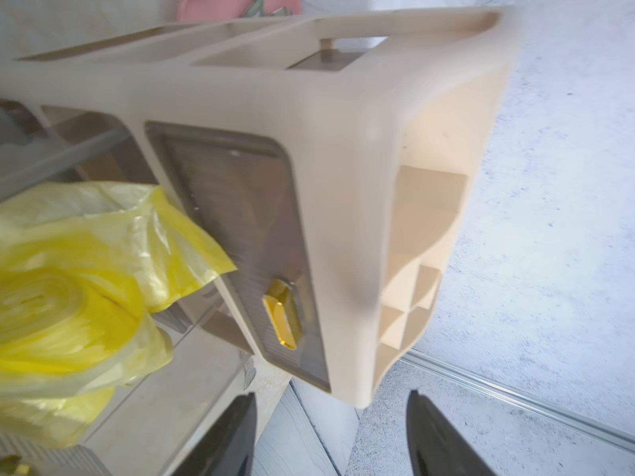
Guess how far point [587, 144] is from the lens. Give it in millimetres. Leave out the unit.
333
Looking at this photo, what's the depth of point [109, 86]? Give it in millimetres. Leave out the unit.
103
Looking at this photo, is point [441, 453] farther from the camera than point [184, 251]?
No
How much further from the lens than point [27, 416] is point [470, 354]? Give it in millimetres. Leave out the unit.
528
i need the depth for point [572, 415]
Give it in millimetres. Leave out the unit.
605
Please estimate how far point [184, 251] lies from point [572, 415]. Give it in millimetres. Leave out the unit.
917
